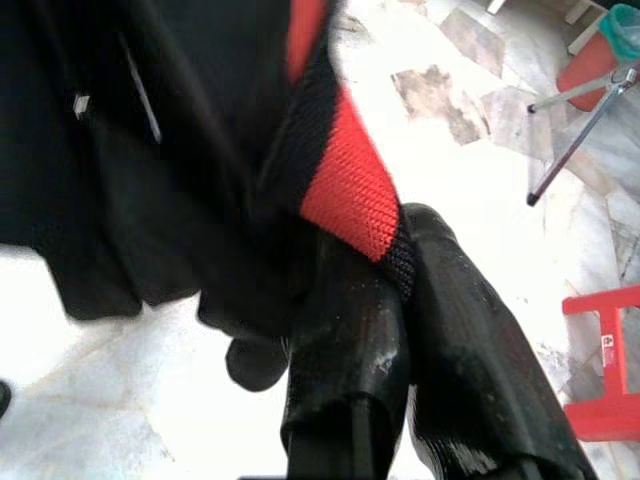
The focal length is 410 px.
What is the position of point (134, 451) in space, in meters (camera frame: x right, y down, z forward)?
(-0.279, 0.323, 0.599)

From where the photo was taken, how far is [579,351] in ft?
3.026

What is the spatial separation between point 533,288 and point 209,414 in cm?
77.1

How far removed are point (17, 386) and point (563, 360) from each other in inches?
40.88

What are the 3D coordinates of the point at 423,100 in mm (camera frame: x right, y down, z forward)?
(289, -382, 1146)

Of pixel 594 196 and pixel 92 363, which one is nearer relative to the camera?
pixel 92 363

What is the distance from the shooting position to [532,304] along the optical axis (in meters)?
0.939

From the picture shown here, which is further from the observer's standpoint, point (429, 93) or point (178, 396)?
point (429, 93)

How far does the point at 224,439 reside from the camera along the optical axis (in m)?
0.637

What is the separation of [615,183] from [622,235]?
0.203 m

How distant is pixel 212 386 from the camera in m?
0.666

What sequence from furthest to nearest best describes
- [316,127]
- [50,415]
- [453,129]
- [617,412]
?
[453,129] > [617,412] > [50,415] > [316,127]

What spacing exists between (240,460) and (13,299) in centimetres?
43.9

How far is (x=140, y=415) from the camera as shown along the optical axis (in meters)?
0.619

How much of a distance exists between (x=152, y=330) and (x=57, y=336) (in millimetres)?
139

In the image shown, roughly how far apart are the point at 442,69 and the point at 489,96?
0.558ft

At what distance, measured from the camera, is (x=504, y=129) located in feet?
3.943

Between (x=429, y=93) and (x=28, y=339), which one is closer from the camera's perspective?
(x=28, y=339)

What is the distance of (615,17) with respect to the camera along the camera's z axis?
126.2cm

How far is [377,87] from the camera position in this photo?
1111mm

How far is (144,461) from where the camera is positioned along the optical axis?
0.597 meters

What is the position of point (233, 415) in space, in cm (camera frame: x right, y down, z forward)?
(-14.4, 29.4, 65.6)

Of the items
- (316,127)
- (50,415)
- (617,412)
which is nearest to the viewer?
(316,127)
